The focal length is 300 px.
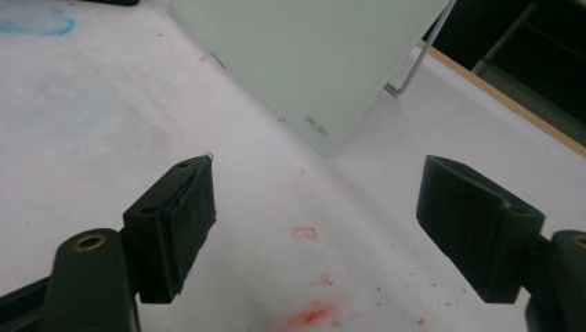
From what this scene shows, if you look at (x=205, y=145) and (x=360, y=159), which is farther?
(x=360, y=159)

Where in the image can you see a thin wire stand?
[415,65]

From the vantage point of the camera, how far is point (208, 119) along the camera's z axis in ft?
0.68

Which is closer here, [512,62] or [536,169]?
[536,169]

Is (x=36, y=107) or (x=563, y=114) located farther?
(x=563, y=114)

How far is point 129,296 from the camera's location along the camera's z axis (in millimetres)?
51

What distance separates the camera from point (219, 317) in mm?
131

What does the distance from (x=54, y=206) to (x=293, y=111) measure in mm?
152

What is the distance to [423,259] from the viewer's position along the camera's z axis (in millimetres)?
185

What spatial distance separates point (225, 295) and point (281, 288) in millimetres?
27

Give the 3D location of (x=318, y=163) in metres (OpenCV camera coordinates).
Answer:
(0.018, -0.001, 0.210)

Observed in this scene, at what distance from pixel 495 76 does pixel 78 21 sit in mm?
1684

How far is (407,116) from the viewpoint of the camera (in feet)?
0.94

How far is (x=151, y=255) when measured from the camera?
0.218ft

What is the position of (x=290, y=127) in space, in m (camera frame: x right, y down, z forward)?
(-0.001, -0.028, 0.226)

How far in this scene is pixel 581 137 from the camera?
52.27 inches

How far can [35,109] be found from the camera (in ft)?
0.56

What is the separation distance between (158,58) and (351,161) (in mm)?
168
